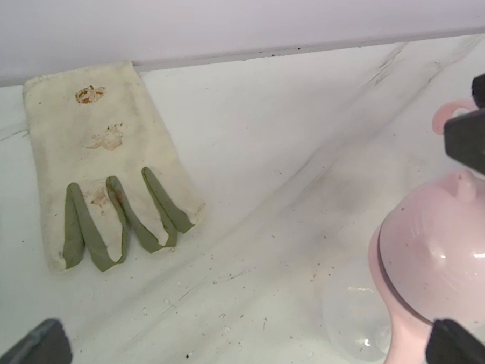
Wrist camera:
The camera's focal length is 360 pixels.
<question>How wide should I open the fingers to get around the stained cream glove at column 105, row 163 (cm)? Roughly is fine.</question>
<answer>14 cm</answer>
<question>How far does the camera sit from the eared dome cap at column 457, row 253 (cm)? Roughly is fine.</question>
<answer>16 cm</answer>
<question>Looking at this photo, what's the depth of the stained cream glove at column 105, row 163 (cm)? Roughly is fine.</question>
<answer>38 cm</answer>
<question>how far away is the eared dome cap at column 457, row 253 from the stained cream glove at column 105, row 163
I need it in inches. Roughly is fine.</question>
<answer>13 in</answer>
